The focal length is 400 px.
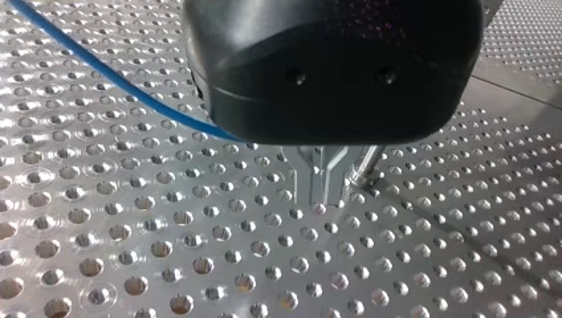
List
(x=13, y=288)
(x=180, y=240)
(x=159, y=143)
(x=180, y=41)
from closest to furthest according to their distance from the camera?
(x=13, y=288)
(x=180, y=240)
(x=159, y=143)
(x=180, y=41)

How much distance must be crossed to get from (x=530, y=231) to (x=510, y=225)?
0.049 feet

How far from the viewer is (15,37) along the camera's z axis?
10.42 inches

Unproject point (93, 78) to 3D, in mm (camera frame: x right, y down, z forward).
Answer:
(-119, -56, 253)

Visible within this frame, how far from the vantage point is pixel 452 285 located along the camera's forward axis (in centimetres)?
20.5

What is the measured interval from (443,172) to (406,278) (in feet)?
0.330

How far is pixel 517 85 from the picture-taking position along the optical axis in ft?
1.376

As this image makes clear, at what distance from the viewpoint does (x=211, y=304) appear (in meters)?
0.166

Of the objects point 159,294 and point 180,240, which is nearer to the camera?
point 159,294

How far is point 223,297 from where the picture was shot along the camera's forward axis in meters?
0.170

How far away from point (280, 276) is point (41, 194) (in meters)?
0.115

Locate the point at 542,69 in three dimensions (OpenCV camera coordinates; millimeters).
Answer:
(303, -116, 474)

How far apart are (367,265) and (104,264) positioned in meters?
0.121

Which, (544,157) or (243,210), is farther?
(544,157)

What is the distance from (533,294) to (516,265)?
0.058 ft

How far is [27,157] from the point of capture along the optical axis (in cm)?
19.7

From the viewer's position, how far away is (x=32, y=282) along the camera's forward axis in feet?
0.507

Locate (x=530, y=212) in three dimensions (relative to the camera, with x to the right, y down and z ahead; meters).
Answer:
(0.162, 0.029, 0.265)

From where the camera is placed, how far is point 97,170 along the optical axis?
20.2cm

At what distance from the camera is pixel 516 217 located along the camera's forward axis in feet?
0.855

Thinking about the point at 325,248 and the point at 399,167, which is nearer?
the point at 325,248

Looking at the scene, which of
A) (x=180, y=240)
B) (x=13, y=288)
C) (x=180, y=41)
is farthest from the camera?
(x=180, y=41)
